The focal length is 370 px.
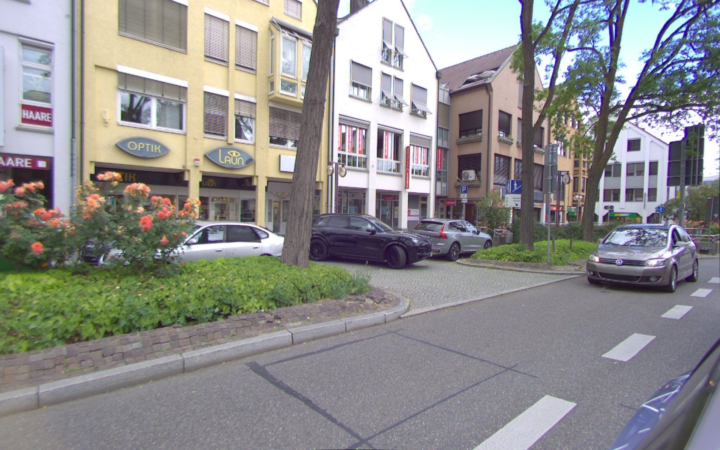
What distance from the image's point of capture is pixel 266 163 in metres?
18.6

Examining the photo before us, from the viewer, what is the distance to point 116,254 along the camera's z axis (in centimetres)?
484

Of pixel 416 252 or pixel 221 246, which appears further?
pixel 416 252

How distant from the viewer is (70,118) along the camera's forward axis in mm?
13517

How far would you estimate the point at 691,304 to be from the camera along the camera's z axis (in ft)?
22.9

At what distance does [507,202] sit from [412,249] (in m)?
11.3

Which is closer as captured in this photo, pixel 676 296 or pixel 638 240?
pixel 676 296

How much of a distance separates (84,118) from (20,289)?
1209 cm

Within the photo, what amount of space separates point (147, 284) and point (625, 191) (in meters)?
60.8

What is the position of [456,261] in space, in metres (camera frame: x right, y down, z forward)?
(3.81, 1.47, 13.95)

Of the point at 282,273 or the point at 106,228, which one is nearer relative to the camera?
the point at 106,228

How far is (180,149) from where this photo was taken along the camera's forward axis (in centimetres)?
1612

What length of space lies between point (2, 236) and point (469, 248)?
14.5 meters

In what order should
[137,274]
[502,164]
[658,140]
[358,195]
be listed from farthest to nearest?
1. [658,140]
2. [502,164]
3. [358,195]
4. [137,274]

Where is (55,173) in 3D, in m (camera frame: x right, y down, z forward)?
(-10.70, -1.62, 13.28)

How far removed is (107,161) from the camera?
1439cm

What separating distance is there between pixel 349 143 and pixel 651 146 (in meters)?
47.5

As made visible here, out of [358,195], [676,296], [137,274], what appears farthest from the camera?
[358,195]

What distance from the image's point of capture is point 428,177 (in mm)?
27189

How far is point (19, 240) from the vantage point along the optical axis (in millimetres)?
4596

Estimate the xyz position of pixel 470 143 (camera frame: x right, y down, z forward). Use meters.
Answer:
(9.14, -5.88, 29.54)

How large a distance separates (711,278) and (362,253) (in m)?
9.92

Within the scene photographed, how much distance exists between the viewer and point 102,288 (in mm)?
4607
